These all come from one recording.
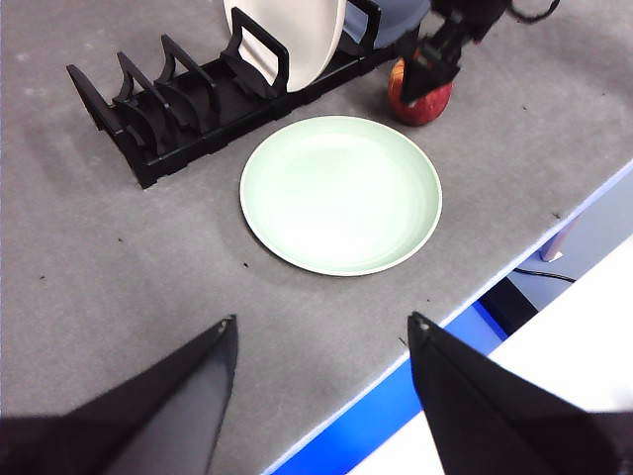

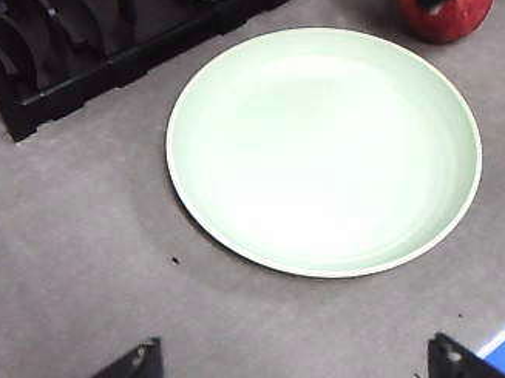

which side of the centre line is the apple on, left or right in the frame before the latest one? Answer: right
